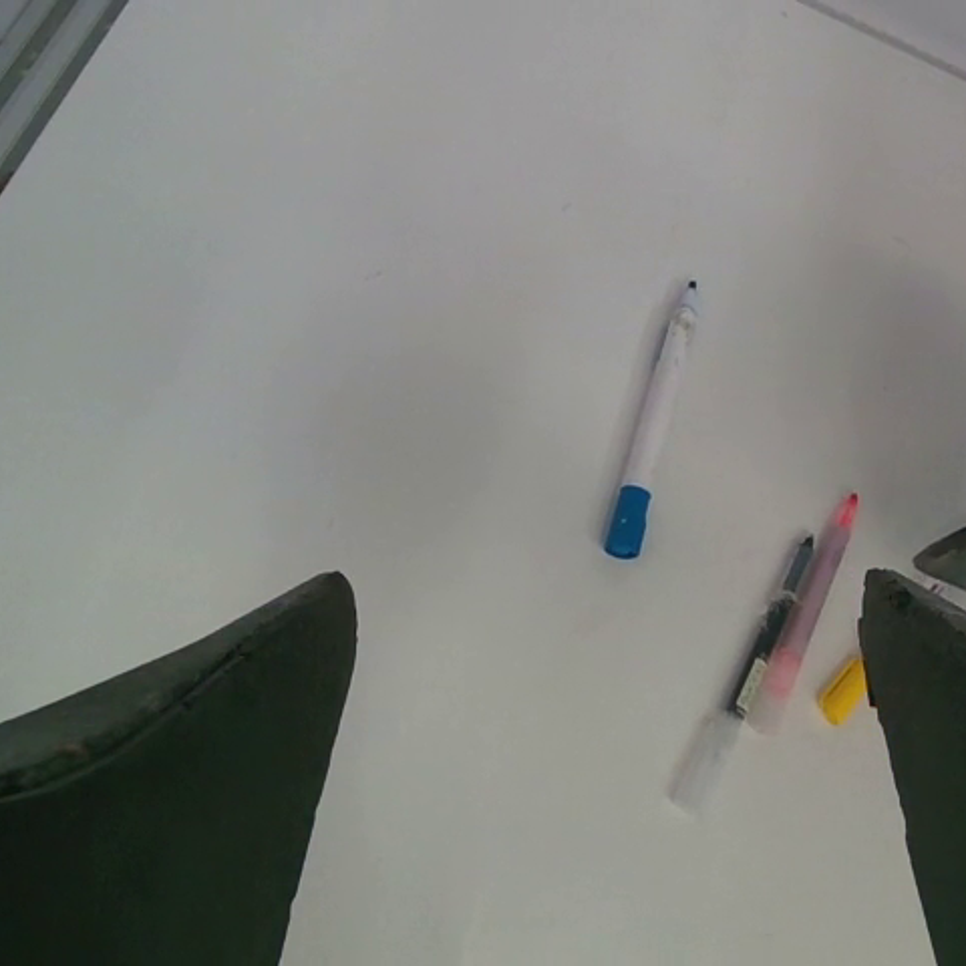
To get my fingers lined up with the yellow cap, which way and how far do I move sideways? A rough figure will do. Say it as you would aloud.
right by one hundred nine millimetres
How far should I advance the hand so its fingertips are level with the yellow cap? A rough figure will do. Say it as you would aloud.
one hundred three millimetres
State the lateral offset of the pen at (624, 538) with respect to the gripper tips. A rough figure will do. Say it as you would aloud.
right by seven millimetres
Along the approach vector, what's the offset from the TCP to the pen at (624, 538)? A rough figure will do. Say it as you would aloud.
one hundred fifty-five millimetres
